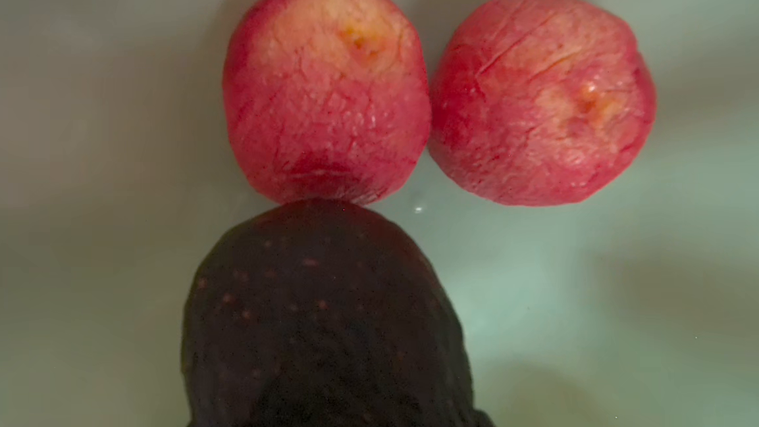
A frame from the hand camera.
The red apple at (541,90) — depth?
A) 10.1 centimeters
B) 20.9 centimeters
Answer:
A
Do you know how wide the red apple at (541,90) is?
A) 3.0 centimeters
B) 1.7 centimeters
C) 5.1 centimeters
Answer:
C
How far away from the viewer does the pale green fruit bowl sit?
A) 12.6 centimeters
B) 21.7 centimeters
C) 37.3 centimeters
Answer:
A
